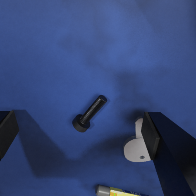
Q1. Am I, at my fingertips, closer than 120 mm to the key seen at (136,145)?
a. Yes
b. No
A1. a

